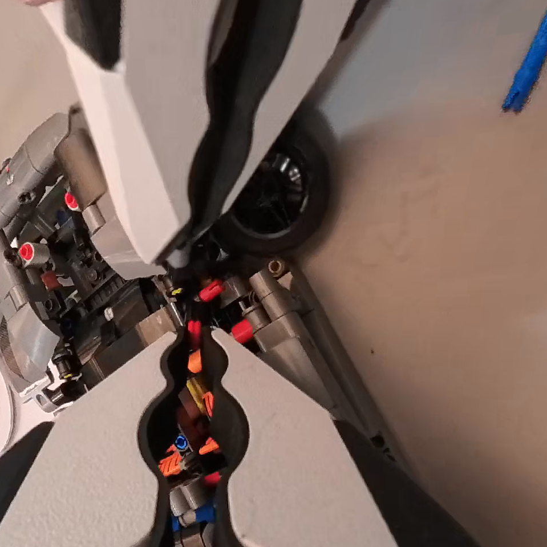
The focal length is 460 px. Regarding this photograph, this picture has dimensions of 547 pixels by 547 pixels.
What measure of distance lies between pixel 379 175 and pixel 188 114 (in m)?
0.09

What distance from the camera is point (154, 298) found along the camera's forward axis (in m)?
0.16

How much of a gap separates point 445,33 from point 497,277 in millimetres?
74

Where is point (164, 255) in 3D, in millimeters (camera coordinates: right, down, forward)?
(-33, -5, 134)

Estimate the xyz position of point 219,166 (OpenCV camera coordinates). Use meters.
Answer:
(-0.015, -0.026, 0.125)

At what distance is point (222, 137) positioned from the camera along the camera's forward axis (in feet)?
0.40

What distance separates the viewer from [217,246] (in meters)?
0.16

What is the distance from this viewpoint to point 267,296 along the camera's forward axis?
15.1 cm

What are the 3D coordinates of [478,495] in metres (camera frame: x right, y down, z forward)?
(0.071, 0.079, 0.163)

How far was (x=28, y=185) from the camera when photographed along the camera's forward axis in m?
0.16

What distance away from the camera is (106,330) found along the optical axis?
0.17m

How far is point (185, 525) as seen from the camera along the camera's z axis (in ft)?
0.44

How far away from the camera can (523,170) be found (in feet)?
0.53

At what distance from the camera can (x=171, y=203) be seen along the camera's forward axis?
0.369 feet
